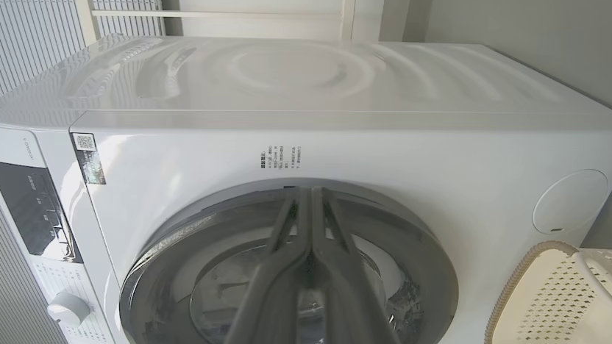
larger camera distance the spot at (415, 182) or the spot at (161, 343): the spot at (161, 343)
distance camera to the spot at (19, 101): 42 centimeters
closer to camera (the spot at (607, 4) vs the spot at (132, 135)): the spot at (132, 135)
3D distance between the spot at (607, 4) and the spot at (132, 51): 76 centimeters
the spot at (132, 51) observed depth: 63 centimeters
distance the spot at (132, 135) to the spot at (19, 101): 17 centimeters
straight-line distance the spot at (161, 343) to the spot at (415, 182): 43 centimeters
